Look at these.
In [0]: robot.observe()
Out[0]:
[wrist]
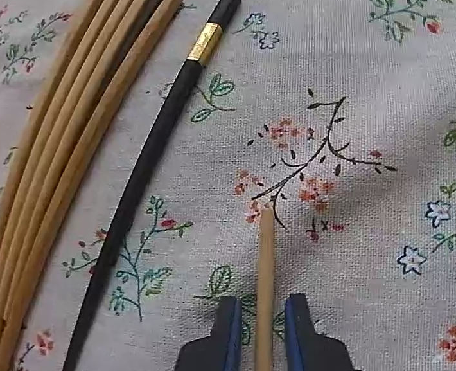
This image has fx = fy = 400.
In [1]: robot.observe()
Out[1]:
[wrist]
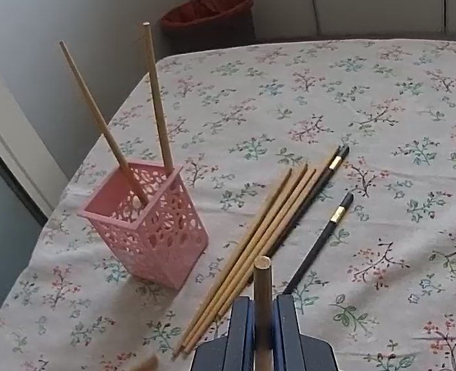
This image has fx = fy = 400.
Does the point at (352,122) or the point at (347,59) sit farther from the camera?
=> The point at (347,59).
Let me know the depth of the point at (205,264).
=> Approximately 39 cm.
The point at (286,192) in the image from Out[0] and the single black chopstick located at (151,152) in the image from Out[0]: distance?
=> Approximately 5 cm.
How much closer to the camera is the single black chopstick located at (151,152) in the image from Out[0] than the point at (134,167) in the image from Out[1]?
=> 23 cm.
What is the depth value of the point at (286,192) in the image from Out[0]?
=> Approximately 13 cm.
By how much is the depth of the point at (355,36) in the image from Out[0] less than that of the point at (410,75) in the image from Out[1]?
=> 36 cm.
